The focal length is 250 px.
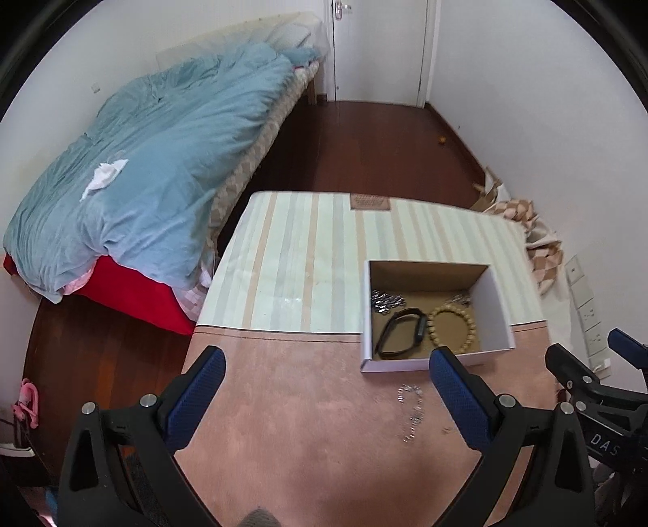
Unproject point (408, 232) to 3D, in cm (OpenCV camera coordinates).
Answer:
(14.2, -7.2, 40.8)

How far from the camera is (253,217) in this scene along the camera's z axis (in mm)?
441

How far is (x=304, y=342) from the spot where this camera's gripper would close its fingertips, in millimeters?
192

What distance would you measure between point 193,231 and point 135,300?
0.320 m

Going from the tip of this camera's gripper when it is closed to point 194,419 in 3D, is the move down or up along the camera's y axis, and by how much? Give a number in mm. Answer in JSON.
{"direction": "down", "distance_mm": 18}

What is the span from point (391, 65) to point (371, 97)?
40.1 centimetres

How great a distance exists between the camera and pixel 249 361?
0.300m

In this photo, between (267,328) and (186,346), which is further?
(186,346)

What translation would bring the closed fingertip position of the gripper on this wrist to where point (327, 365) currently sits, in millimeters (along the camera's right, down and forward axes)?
(2, 78, 166)

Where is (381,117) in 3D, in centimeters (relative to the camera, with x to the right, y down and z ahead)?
(45.0, -127.1, 168.9)

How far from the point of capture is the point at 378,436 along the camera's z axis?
9.64 inches

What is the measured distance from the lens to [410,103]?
1884mm

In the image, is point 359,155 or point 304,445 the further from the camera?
point 359,155

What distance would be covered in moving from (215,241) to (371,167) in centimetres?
106.2

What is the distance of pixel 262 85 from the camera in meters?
0.647

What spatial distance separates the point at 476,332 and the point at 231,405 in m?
0.346

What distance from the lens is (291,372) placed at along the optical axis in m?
0.292

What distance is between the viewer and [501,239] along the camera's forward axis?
0.400m

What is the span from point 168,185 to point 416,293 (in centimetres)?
42.2

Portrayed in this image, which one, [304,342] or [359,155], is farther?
[359,155]

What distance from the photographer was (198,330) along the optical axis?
32.1 cm

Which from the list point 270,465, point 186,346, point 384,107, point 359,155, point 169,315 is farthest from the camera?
point 384,107

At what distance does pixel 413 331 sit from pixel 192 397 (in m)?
0.294

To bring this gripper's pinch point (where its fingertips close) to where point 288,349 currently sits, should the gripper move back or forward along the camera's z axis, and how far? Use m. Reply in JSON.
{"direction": "forward", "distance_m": 0.179}

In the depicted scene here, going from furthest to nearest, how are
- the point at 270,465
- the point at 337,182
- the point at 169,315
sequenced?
the point at 337,182 > the point at 169,315 > the point at 270,465

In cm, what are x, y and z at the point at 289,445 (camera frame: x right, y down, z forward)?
(-4.2, 20.1, 24.2)

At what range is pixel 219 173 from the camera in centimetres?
43.3
